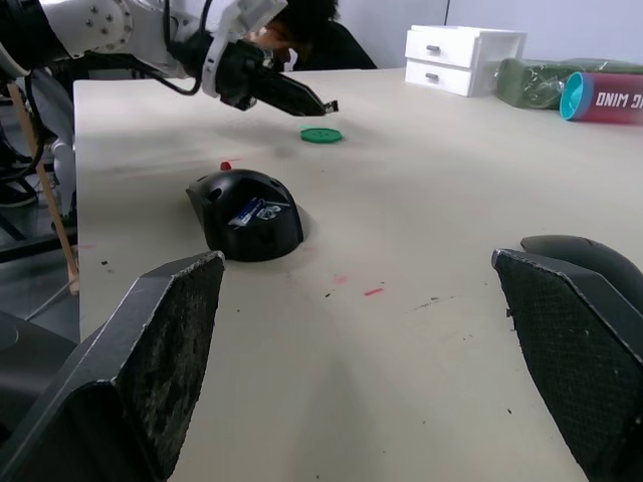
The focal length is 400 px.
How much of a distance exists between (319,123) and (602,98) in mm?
408

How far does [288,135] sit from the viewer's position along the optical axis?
0.468 m

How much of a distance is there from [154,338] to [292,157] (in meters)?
0.351

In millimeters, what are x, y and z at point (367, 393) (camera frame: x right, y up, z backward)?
(19, -65, -161)

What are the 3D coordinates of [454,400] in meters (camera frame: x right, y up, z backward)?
(0.054, -0.067, -0.158)

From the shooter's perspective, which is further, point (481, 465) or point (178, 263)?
point (481, 465)

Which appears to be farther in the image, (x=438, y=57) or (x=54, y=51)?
(x=438, y=57)

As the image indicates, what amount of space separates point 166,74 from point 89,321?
0.287 meters

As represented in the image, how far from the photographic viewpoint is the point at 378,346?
7.25 inches

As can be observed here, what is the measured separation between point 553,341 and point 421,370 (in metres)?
0.103

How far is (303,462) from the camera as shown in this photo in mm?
135

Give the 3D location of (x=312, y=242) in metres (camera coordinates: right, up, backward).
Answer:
(-0.006, -0.005, -0.266)

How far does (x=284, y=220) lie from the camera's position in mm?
243

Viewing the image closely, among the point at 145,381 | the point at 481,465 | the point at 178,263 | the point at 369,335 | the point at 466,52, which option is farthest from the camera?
the point at 466,52

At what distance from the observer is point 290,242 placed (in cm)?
25.2

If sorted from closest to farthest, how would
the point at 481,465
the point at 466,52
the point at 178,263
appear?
the point at 178,263 → the point at 481,465 → the point at 466,52

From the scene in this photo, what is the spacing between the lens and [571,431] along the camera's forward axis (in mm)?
71

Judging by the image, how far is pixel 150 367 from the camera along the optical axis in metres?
0.061

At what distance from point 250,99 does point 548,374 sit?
0.369 metres

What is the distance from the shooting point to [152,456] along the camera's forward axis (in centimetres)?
6.1

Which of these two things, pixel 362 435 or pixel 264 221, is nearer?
pixel 362 435

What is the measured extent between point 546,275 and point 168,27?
0.385 metres

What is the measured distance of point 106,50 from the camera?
35.3cm
